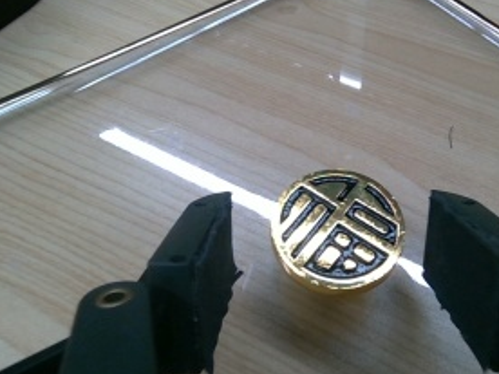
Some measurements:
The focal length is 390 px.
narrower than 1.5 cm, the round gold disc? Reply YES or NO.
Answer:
NO.
